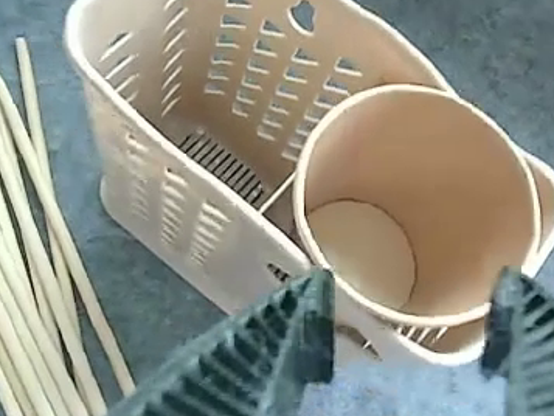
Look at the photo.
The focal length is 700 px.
the beige slotted basket near column 176, row 75 z distance from camera: 30.4 cm
real distance the beige slotted basket near column 176, row 75 to the paper cup near column 413, row 202: 11.5 cm
nearest to cam (the spot at pixel column 123, row 261|the paper cup near column 413, row 202): The paper cup near column 413, row 202
the spot at pixel column 345, row 137 or the spot at pixel column 515, row 332 nearer camera: The spot at pixel column 515, row 332
